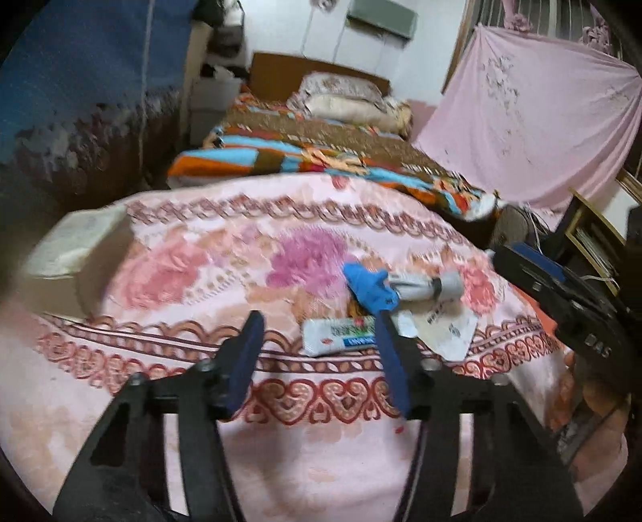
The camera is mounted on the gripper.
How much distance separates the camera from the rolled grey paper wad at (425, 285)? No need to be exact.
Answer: About 164 millimeters.
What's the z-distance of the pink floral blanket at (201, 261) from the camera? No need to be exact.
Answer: About 177 millimeters.
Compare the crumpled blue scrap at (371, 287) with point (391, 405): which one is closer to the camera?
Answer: Point (391, 405).
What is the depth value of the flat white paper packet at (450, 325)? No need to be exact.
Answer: About 169 millimeters.
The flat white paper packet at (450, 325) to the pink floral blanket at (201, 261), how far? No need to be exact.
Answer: About 202 millimeters.
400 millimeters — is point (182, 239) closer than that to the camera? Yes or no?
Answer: Yes.
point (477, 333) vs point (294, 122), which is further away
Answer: Point (294, 122).
